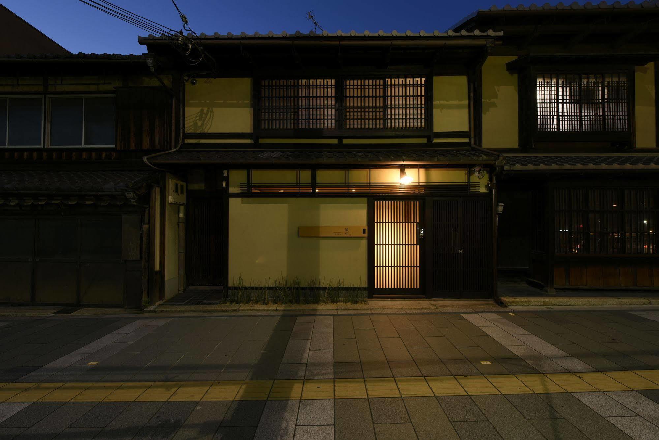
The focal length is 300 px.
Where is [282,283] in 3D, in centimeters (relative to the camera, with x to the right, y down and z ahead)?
(-127, 173, 817)

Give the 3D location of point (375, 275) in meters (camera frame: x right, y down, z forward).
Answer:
(1.29, 1.53, 8.34)

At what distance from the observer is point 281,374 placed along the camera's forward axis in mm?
4512

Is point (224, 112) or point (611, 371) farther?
point (224, 112)

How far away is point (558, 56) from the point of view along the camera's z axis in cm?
858

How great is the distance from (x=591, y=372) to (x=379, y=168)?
19.1 ft

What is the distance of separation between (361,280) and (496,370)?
4.07 m

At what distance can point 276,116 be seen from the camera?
8820 millimetres

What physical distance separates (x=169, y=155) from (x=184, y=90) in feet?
6.91

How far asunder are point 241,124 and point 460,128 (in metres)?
6.36

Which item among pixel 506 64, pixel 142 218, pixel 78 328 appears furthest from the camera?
pixel 506 64

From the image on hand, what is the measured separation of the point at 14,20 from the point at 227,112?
1463 centimetres

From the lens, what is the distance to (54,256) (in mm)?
7961

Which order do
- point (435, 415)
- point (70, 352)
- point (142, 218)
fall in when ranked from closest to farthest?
point (435, 415) < point (70, 352) < point (142, 218)

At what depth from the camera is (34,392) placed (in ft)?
13.4

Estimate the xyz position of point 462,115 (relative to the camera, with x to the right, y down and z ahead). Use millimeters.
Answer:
(3835, -3007, 8672)

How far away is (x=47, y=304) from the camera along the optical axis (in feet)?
26.0

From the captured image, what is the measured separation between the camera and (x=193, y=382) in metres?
4.32

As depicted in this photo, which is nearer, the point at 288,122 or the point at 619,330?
the point at 619,330

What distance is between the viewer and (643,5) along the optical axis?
8.24m

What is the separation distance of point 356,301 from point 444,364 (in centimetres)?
334

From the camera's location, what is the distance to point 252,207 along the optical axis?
8.29 metres

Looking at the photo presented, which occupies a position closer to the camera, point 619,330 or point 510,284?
point 619,330
